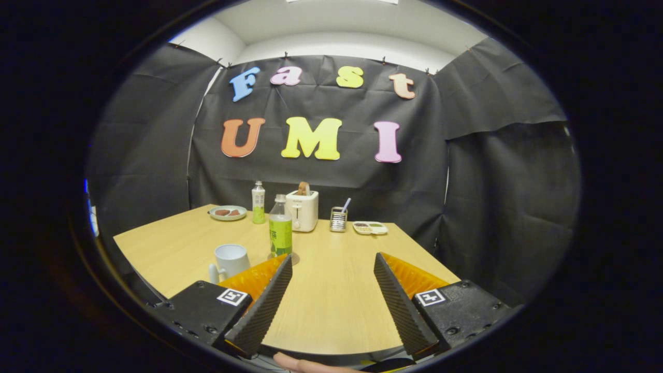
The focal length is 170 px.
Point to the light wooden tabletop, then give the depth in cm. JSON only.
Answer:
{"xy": [336, 290], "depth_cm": 30.5}

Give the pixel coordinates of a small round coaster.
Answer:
(294, 257)

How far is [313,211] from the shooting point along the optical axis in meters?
0.69

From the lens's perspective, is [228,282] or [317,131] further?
[317,131]

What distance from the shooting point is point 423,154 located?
0.94 metres

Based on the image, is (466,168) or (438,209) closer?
(466,168)

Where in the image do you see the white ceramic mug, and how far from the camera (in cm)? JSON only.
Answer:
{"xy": [230, 260], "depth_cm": 24.7}

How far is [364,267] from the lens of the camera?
1.390ft

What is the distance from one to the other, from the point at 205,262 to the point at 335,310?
35.5 centimetres

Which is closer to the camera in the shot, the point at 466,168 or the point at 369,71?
the point at 466,168

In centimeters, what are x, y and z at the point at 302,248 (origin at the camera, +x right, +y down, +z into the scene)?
(-11.4, 22.6, 51.9)

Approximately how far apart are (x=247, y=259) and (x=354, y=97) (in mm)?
1157

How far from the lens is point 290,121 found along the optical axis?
96.7 cm

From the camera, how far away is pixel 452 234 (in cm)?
79.4

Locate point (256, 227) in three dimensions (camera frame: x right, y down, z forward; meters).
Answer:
(-0.356, 0.190, 0.666)

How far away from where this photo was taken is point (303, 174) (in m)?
0.98

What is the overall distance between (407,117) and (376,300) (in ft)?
3.61

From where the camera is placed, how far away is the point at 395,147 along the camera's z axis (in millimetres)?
943

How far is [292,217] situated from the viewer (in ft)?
2.18

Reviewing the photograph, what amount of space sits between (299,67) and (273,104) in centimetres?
44.6
